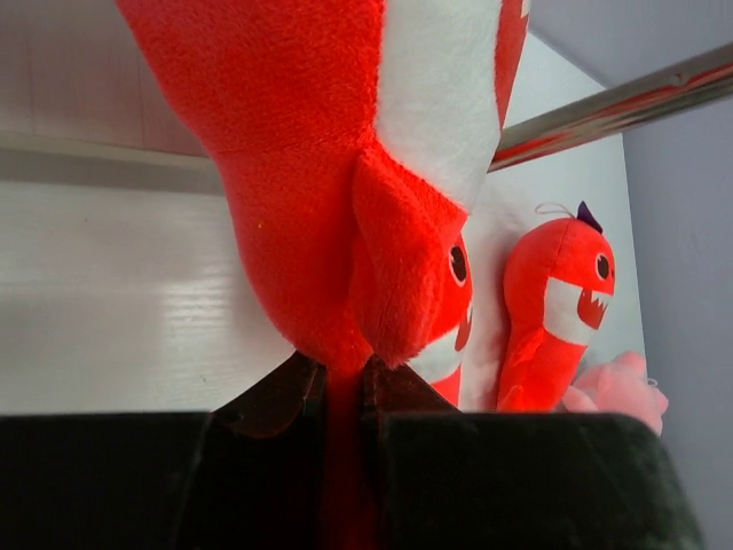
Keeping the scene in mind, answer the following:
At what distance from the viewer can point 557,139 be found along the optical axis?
0.261 metres

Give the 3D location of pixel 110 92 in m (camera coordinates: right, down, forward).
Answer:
(-0.097, -0.071, 0.166)

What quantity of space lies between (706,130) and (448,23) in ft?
2.698

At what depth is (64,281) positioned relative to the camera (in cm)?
20.5

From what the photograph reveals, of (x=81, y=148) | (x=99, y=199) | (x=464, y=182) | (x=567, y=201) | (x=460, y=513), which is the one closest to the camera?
(x=460, y=513)

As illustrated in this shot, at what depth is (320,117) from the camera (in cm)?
8.6

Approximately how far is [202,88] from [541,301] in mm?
355

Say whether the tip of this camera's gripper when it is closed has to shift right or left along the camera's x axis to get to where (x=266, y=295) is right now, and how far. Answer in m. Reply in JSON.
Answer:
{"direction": "left", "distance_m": 0.019}

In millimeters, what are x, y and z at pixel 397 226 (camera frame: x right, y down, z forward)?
(6, -11, 89)

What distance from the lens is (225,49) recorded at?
0.267ft

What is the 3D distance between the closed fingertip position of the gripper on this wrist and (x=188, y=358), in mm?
131

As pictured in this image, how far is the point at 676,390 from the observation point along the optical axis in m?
0.730

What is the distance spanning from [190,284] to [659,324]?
30.45 inches

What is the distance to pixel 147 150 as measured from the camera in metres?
0.174

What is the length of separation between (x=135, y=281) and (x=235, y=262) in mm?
56

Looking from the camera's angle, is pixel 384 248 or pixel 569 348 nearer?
pixel 384 248

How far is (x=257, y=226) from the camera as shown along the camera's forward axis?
10.2 cm

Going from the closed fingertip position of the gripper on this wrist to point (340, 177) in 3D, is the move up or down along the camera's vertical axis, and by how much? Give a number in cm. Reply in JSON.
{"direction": "up", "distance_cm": 3.8}

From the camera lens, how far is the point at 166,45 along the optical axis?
83 mm

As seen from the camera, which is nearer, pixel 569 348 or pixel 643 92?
pixel 643 92

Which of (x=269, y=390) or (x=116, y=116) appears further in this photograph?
(x=116, y=116)

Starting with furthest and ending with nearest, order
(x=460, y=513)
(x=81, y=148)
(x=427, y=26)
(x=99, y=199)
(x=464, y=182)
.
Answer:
(x=99, y=199), (x=81, y=148), (x=464, y=182), (x=427, y=26), (x=460, y=513)

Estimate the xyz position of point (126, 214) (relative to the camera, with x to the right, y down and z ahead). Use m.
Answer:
(-0.123, -0.034, 0.226)

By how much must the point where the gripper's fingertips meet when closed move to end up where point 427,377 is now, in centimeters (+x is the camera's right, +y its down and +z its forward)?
(3.8, 3.8, 10.2)

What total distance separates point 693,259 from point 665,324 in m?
0.114

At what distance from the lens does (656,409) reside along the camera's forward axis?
48.6cm

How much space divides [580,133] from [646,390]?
1.183 ft
